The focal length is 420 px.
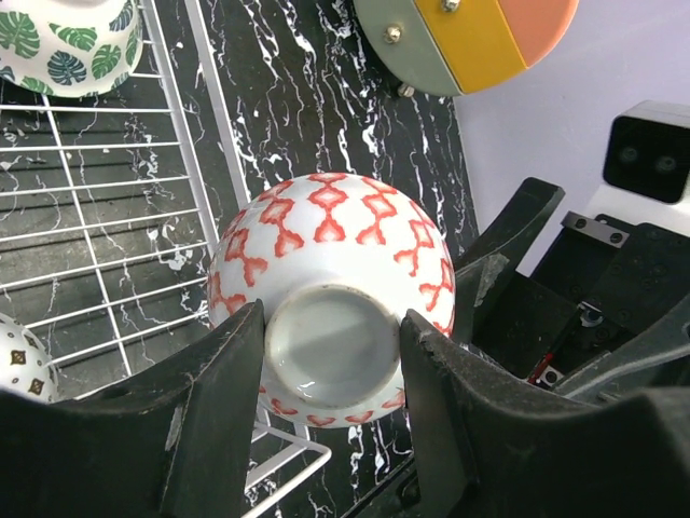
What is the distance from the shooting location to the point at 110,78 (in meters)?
0.286

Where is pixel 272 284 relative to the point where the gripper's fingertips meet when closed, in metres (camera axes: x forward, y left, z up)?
(0.001, 0.021, 0.011)

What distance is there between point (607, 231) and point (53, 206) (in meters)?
0.358

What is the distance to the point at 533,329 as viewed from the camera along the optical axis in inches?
8.88

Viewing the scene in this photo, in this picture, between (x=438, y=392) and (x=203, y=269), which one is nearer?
(x=438, y=392)

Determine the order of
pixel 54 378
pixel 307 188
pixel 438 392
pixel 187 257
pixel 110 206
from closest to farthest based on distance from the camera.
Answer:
pixel 438 392
pixel 307 188
pixel 54 378
pixel 110 206
pixel 187 257

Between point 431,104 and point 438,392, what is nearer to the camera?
point 438,392

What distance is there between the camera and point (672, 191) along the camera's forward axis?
0.210 m

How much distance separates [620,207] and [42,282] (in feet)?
1.218

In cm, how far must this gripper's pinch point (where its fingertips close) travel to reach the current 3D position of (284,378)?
4.9

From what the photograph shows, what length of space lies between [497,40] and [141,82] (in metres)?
0.374

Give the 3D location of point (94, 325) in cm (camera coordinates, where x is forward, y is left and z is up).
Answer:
(31.4, 18.2, -4.8)

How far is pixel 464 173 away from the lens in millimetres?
709

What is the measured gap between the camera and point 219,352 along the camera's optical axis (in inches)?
3.67

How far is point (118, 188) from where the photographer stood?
1.094ft

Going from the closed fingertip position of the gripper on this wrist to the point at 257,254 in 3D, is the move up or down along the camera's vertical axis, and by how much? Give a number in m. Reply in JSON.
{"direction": "up", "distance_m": 0.022}

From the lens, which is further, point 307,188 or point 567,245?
point 567,245

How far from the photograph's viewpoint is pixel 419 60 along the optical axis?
52.1cm

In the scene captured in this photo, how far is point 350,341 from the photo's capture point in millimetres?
142

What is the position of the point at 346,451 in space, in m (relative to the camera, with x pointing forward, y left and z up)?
(0.477, -0.010, -0.215)

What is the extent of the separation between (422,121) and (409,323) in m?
0.564

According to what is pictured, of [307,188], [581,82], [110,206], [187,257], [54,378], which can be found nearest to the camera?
[307,188]

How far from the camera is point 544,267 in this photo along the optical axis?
244 millimetres

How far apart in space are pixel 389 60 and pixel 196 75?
262 millimetres

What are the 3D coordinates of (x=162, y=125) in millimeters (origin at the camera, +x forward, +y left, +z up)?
(362, 151, 117)

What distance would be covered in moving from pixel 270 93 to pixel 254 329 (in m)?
0.383

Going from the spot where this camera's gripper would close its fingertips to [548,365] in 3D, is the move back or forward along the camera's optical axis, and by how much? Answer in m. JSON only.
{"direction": "forward", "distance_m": 0.074}
